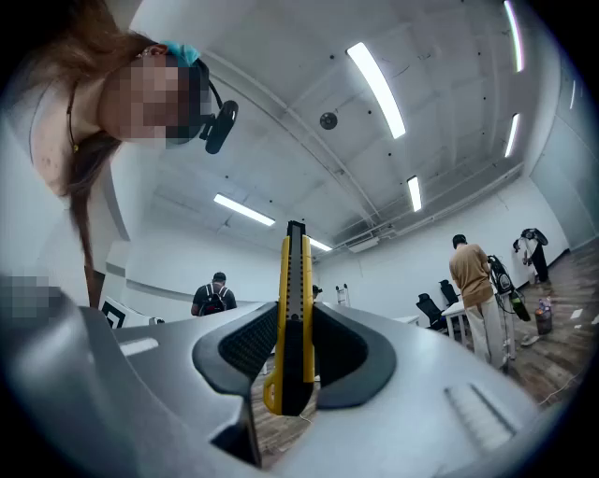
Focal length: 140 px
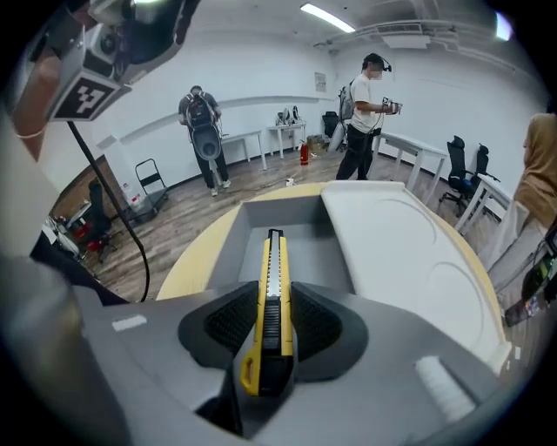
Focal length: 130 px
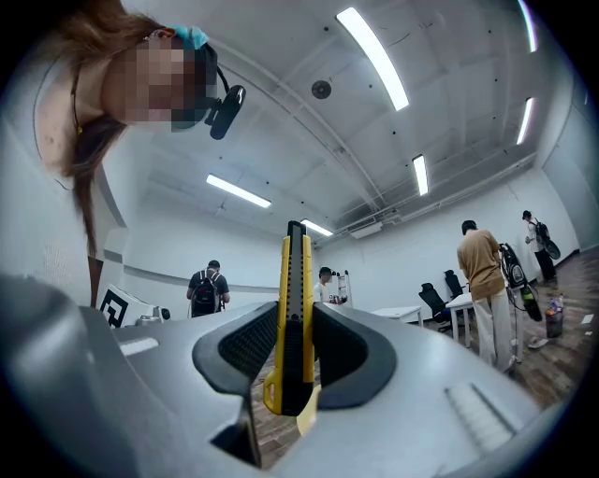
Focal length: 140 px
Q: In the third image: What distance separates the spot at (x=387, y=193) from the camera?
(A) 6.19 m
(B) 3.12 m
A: B
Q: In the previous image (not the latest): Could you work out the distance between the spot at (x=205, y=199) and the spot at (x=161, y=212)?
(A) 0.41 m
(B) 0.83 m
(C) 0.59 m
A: B
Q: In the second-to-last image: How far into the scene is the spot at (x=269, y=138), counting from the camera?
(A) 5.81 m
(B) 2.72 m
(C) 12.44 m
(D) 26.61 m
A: B
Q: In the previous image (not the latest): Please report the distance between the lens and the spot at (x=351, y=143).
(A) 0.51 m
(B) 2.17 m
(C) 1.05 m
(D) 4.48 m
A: C
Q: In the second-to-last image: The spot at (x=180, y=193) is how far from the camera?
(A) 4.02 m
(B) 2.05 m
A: B
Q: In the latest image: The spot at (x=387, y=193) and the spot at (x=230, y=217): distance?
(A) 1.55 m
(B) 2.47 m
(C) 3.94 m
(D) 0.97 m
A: C
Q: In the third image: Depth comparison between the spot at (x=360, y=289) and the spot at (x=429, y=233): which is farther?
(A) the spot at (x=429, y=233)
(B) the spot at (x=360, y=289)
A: B
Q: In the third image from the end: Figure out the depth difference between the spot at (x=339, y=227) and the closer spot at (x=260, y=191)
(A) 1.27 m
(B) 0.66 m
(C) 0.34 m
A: A
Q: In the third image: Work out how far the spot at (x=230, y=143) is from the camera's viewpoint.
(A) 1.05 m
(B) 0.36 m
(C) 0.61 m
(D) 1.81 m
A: D
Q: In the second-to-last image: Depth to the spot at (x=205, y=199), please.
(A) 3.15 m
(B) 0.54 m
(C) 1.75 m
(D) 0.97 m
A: C
